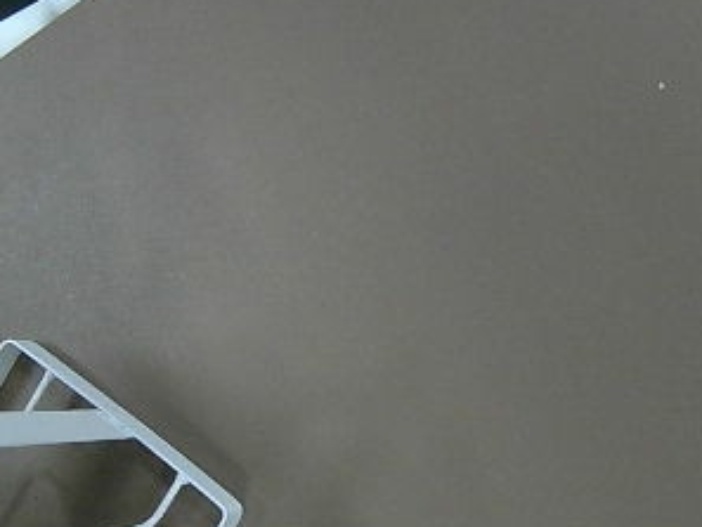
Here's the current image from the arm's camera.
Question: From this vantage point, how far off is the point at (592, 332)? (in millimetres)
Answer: Close to 416 mm.

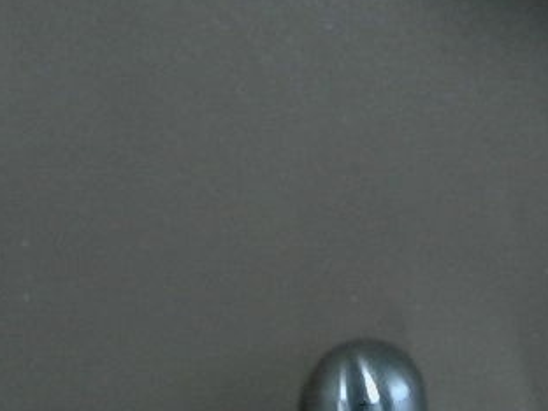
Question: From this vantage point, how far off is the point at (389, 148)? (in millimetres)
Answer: Close to 174 mm.

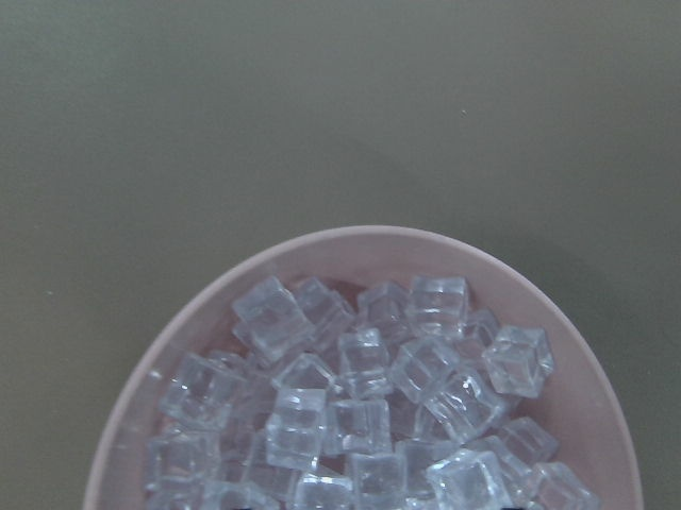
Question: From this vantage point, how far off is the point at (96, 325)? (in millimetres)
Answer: Close to 250 mm.

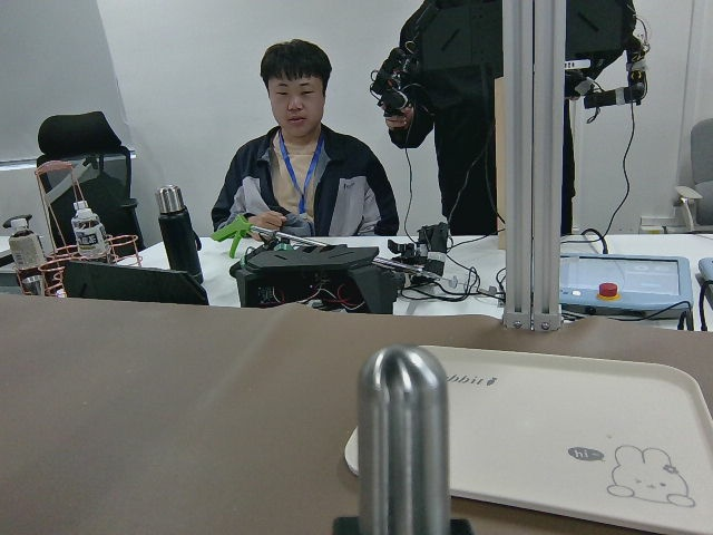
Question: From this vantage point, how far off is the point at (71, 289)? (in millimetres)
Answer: Close to 1057 mm.

